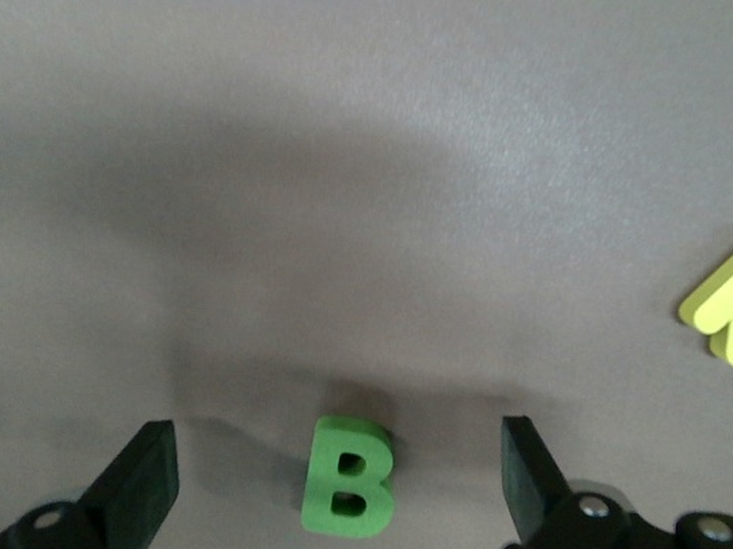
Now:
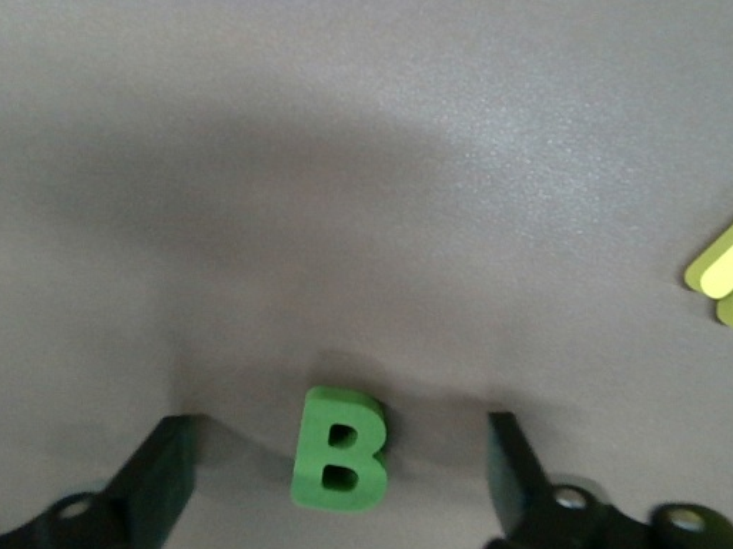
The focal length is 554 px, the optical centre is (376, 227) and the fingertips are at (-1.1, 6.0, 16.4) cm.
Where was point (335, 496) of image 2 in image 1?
[344, 522]
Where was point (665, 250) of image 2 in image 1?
[660, 286]
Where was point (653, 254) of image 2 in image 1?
[649, 290]
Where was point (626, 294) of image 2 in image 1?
[623, 327]
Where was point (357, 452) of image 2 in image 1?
[365, 480]
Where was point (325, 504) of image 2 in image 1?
[335, 528]
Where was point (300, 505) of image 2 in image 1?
[310, 529]
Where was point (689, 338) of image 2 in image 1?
[683, 371]
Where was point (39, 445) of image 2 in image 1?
[51, 459]
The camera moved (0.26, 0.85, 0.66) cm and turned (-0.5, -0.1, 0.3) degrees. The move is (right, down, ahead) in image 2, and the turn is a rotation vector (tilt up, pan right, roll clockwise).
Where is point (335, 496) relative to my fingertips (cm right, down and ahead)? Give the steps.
In image 1: (344, 522)
Lens distortion: small
Corrected for the turn = (344, 522) rotated by (0.5, 0.1, -0.3) degrees = (347, 516)
Parallax in y = 516 - 496 = 20 px
Pixels from centre = 516 - 227 = 289 px
Depth = (focal length × move down - pixels from centre × move ahead) / parallax = (554 × 0.85 - 289 × 0.66) / 20 = (470.9 - 190.74) / 20 = 280.16 / 20 = 14.0 cm
Right of the camera = (x - centre x) × depth / focal length = (335 - 376) × 14.0 / 554 = -1.0 cm
Down from the camera = (y - centre y) × depth / focal length = (496 - 227) × 14.0 / 554 = 6.8 cm
Offset = (right, down, depth) - fingertips = (-1.0, 6.8, 14.0) - (-1.1, 6.0, 16.4) = (0.1, 0.8, -2.4) cm
Would closing now pinch that exact spot? yes
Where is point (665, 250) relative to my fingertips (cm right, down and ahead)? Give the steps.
In image 1: (660, 286)
Lens distortion: small
Corrected for the turn = (660, 286) rotated by (0.5, 0.1, -0.3) degrees = (661, 280)
Parallax in y = 280 - 250 = 30 px
Pixels from centre = 280 - 227 = 53 px
Depth = (focal length × move down - pixels from centre × move ahead) / parallax = (554 × 0.85 - 53 × 0.66) / 30 = (470.9 - 34.98) / 30 = 435.92 / 30 = 14.5 cm
Right of the camera = (x - centre x) × depth / focal length = (665 - 376) × 14.5 / 554 = 7.6 cm
Down from the camera = (y - centre y) × depth / focal length = (250 - 227) × 14.5 / 554 = 0.6 cm
Offset = (right, down, depth) - fingertips = (7.6, 0.6, 14.5) - (-1.1, 6.0, 16.4) = (8.7, -5.4, -1.9) cm
Would closing now pinch that exact spot? no
